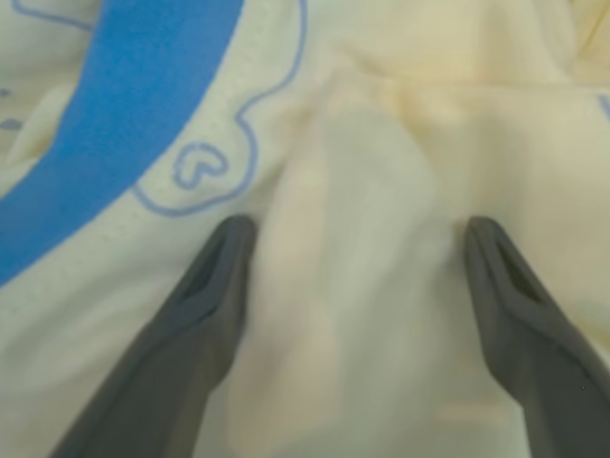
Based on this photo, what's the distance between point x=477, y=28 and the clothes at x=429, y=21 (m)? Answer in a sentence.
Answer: The clothes at x=429, y=21 lies at a distance from point x=477, y=28 of about 0.010m.
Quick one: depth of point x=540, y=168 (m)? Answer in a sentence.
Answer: The distance from the camera to point x=540, y=168 is 0.104m.
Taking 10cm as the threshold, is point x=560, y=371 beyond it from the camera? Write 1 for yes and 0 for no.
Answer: 0
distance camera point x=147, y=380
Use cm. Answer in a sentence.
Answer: The estimated depth of point x=147, y=380 from the camera is 7.3cm.
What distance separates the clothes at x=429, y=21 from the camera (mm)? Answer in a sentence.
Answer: The camera is separated from the clothes at x=429, y=21 by 106mm.
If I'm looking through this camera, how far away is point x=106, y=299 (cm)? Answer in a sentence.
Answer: Along the camera's viewing axis, point x=106, y=299 is 10.9cm out.
